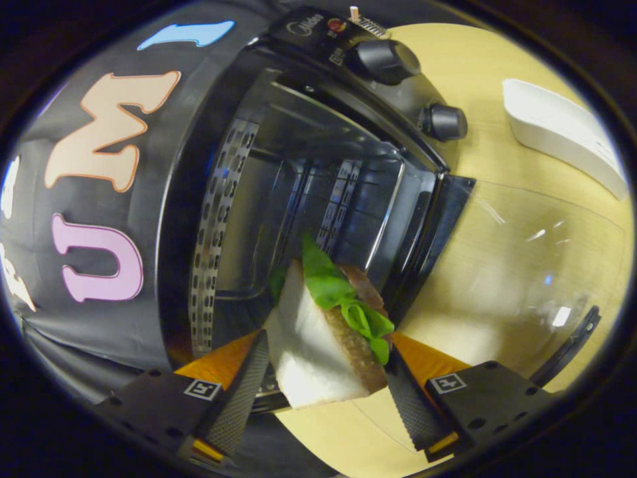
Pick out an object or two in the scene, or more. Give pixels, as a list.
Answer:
- white rectangular dish [562, 136]
- sandwich [323, 338]
- light wooden table [476, 73]
- black toaster oven [303, 172]

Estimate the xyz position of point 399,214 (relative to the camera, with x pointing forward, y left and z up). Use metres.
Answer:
(0.179, -0.070, 0.025)

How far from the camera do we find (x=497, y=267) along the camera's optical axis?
0.131m

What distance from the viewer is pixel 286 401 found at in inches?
5.94

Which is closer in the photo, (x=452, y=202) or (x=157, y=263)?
(x=157, y=263)

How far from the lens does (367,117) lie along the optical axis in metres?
0.096

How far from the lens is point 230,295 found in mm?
320

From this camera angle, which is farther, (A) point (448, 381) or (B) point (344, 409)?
(B) point (344, 409)

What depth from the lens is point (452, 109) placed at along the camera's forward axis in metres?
0.104

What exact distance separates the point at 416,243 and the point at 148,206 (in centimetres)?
57.1

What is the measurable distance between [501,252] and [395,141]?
0.426 ft

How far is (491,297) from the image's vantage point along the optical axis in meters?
0.130

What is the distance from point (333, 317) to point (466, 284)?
0.407ft

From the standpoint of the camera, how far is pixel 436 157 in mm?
131

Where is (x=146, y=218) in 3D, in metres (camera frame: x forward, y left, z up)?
(0.423, 0.433, 0.066)

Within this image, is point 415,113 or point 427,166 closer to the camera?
point 415,113

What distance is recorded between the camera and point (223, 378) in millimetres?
73

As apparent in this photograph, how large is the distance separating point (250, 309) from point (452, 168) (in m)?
0.334
